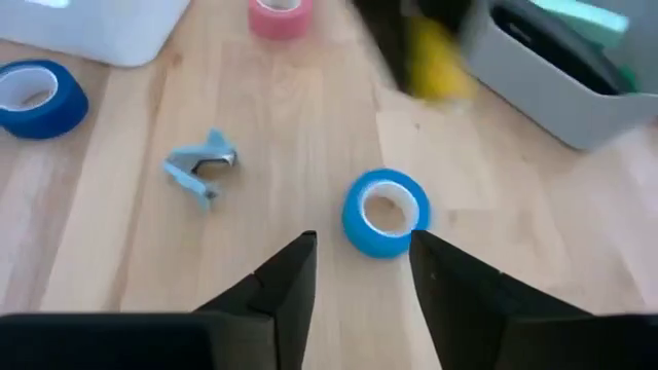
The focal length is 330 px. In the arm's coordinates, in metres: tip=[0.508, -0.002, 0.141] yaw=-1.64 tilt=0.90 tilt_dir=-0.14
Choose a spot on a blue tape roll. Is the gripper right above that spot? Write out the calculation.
Blue tape roll: pixel (37, 122)
Going straight down, the gripper lands at: (327, 315)
Offset right in the picture ≈ -0.217 m
Offset up in the picture ≈ 0.123 m
Picture right, in the arm's axes = (cos(yaw), sin(yaw)) = (cos(-1.64), sin(-1.64)) = (-0.069, -0.998)
Picture up, in the arm's axes = (-sin(yaw), cos(yaw)) = (0.998, -0.069)
Move = offset right × picture right + offset up × picture up = -0.217 × (-0.069, -0.998) + 0.123 × (0.998, -0.069) = (0.138, 0.208) m
New position = tip + move = (0.508, -0.002) + (0.138, 0.208) = (0.646, 0.206) m
Length of the move = √(0.138² + 0.208²) = 0.250 m
Lined up (within 0.02 m)? 0.250 ≥ 0.02, so no
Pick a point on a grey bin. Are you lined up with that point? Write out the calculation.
Grey bin: pixel (583, 116)
Going straight down, the gripper lands at: (327, 315)
Offset right in the picture ≈ 0.215 m
Offset up in the picture ≈ 0.157 m
Picture right, in the arm's axes = (cos(yaw), sin(yaw)) = (cos(-1.64), sin(-1.64)) = (-0.069, -0.998)
Picture up, in the arm's axes = (-sin(yaw), cos(yaw)) = (0.998, -0.069)
Move = offset right × picture right + offset up × picture up = 0.215 × (-0.069, -0.998) + 0.157 × (0.998, -0.069) = (0.142, -0.225) m
New position = tip + move = (0.508, -0.002) + (0.142, -0.225) = (0.650, -0.227) m
Length of the move = √(0.142² + (-0.225)²) = 0.266 m
Lined up (within 0.02 m)? 0.266 ≥ 0.02, so no
